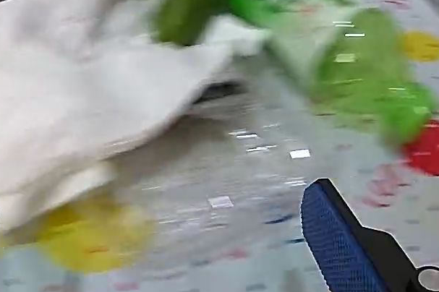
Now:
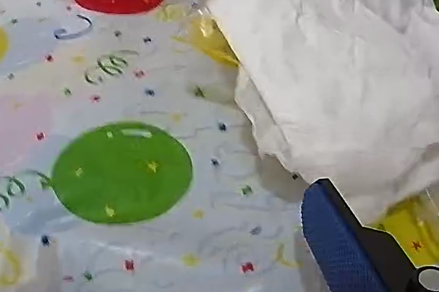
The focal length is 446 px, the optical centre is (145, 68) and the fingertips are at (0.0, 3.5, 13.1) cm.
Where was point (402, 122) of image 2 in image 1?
[40, 138]
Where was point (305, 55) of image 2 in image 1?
out of view
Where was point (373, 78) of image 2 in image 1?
[17, 104]
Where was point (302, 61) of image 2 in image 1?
out of view
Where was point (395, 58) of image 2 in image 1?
[48, 84]
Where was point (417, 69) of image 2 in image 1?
[70, 91]
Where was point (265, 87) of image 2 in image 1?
out of view
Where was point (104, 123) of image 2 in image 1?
out of view
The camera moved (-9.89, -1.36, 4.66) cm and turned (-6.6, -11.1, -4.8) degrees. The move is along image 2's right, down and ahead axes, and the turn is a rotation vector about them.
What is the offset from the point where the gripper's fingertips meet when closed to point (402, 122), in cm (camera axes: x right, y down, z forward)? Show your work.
Same point in image 1: (40, 138)
Lens distortion: too large to triangulate
Depth by eye ≈ 13.7 cm
Right of the camera ≈ 9.0 cm
Down from the camera ≈ 1.9 cm
From the fingertips = (right, down, depth) − fingertips = (9.0, 1.9, 13.7) − (0.0, 3.5, 13.1) = (9.0, -1.6, 0.6) cm
Would closing now pinch that exact spot? no
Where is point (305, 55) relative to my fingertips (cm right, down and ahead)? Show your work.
Same point in image 1: out of view, so can't triangulate
Depth by eye ≈ 14.6 cm
Right of the camera ≈ 5.5 cm
Down from the camera ≈ -0.5 cm
From the fingertips = (right, down, depth) − fingertips = (5.5, -0.5, 14.6) − (0.0, 3.5, 13.1) = (5.5, -4.0, 1.5) cm
Would closing now pinch that exact spot? no
